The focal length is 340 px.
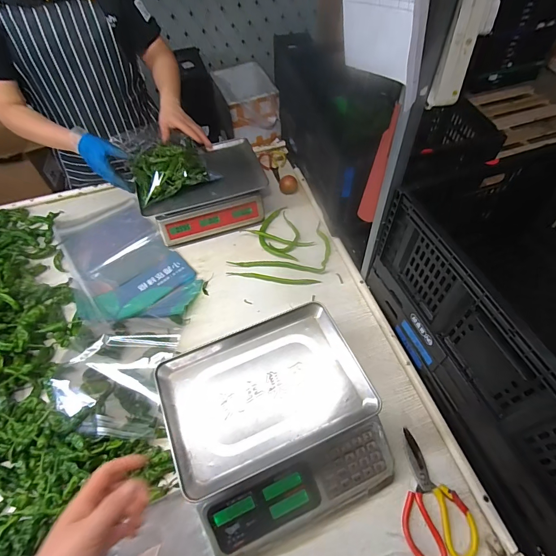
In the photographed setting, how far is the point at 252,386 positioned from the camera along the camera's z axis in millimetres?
600

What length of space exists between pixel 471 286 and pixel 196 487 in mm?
502

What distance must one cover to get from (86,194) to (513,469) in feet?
4.25

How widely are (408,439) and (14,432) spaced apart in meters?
0.77

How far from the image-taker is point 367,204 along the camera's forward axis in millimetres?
719

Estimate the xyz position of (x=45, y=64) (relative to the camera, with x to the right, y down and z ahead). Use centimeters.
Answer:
(-57.8, -52.9, 87.5)

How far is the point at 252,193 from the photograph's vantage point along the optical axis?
0.95m

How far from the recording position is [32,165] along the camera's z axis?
5.808 feet

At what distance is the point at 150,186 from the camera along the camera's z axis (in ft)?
2.88

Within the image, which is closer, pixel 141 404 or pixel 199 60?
pixel 141 404

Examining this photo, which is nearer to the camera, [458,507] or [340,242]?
[458,507]

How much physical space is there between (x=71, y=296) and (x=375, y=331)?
76.1cm

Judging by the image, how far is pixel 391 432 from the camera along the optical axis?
654mm

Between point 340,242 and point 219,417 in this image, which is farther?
point 340,242

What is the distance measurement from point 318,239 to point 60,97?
78.5 centimetres

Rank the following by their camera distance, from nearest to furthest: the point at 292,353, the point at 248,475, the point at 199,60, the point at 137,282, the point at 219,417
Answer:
the point at 248,475 < the point at 219,417 < the point at 292,353 < the point at 137,282 < the point at 199,60

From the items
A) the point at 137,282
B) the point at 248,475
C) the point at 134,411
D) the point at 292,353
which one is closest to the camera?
the point at 248,475

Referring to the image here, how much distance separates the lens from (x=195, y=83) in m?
2.17

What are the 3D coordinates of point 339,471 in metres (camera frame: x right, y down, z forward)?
(0.104, 0.327, 0.566)

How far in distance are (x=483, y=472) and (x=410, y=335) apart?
269 millimetres

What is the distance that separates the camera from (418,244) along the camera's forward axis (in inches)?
24.49

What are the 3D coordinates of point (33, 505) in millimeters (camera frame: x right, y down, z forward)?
(-444, 413, 607)

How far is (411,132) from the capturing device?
54.4 cm
